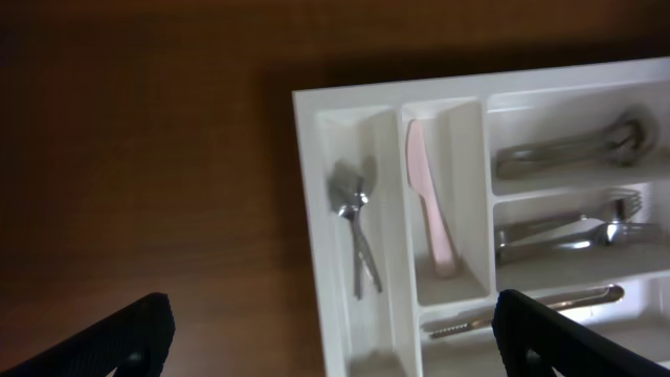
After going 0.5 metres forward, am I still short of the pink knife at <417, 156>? no
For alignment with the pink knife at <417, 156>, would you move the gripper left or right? Hmm, right.
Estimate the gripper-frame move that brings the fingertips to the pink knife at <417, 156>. Shift 0.087 metres to the right, 0.057 metres down and 0.273 metres forward.
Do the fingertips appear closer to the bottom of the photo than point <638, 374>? No.
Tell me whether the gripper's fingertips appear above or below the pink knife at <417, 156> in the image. In the image, the gripper's fingertips are below the pink knife at <417, 156>.
